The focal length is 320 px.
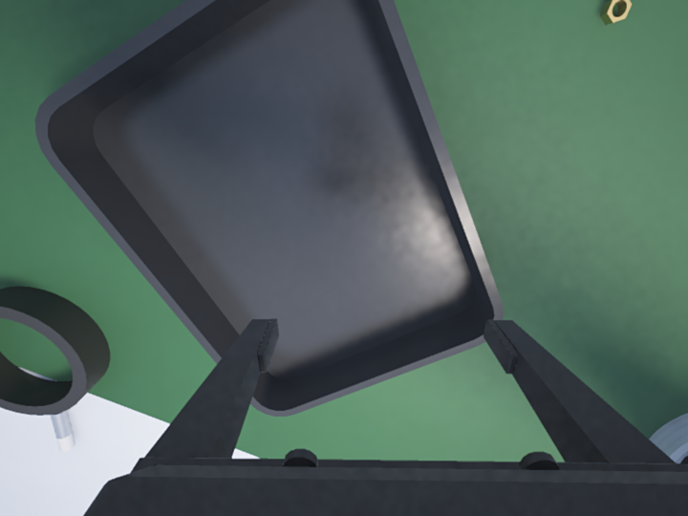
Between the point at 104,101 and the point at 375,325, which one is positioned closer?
the point at 104,101

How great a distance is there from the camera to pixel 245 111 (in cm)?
17.0

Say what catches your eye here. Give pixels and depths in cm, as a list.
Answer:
- tray [281, 188]: 18.6 cm
- nut [621, 13]: 15.2 cm
- battery [63, 431]: 25.9 cm

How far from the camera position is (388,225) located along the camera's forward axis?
0.638 feet

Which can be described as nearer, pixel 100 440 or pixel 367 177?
pixel 367 177

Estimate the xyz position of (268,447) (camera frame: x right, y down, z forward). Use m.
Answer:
(-0.067, 0.167, 0.278)

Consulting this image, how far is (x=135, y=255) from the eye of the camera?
0.565 feet

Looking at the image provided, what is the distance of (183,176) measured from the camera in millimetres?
184

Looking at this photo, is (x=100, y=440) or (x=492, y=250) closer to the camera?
(x=492, y=250)

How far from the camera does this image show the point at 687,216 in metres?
0.195

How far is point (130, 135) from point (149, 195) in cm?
3.4

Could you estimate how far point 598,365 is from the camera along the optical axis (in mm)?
240

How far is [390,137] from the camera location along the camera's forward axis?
175mm

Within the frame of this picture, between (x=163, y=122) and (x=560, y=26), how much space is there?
211 mm

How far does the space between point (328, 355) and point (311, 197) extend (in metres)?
0.118

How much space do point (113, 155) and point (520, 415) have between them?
13.55 inches

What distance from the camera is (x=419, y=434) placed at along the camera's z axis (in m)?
0.270

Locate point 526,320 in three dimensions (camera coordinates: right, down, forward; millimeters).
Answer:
(130, 45, 225)
